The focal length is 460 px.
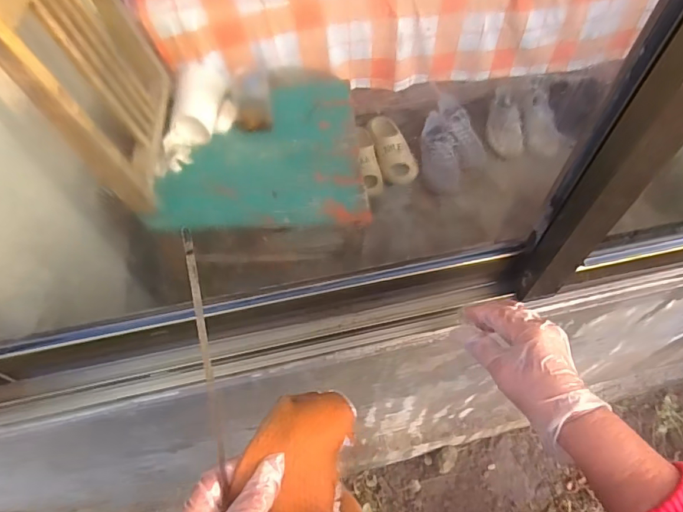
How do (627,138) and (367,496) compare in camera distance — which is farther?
(367,496)

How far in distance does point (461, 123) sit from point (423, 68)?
204 mm

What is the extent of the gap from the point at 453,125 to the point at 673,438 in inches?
41.15

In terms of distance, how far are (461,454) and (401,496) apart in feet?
0.59

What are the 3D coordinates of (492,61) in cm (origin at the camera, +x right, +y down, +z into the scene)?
(47.7, -61.1, 138.8)

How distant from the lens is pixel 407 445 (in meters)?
1.07

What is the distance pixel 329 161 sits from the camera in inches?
35.49

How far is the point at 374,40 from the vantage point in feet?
4.07

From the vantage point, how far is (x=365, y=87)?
4.629ft

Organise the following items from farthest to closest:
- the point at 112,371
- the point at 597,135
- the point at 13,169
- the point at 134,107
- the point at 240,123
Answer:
the point at 240,123 > the point at 134,107 > the point at 13,169 > the point at 112,371 > the point at 597,135

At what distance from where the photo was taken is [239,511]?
34.3 centimetres

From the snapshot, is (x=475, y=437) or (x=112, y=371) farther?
(x=475, y=437)

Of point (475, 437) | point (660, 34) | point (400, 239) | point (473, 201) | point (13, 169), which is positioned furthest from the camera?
point (473, 201)

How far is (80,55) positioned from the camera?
2.278 feet

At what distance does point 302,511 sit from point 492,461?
36.32 inches

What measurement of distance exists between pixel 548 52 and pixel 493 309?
126.6 cm

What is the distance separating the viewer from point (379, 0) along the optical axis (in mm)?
1172

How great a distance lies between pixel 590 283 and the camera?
547 mm

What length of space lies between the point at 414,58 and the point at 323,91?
46.4 centimetres

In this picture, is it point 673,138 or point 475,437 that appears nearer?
point 673,138

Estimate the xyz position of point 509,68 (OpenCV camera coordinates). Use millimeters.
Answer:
(539, -603, 1414)

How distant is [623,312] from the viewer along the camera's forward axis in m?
0.63

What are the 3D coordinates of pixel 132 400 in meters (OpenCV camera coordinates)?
(-0.233, 0.161, 0.535)
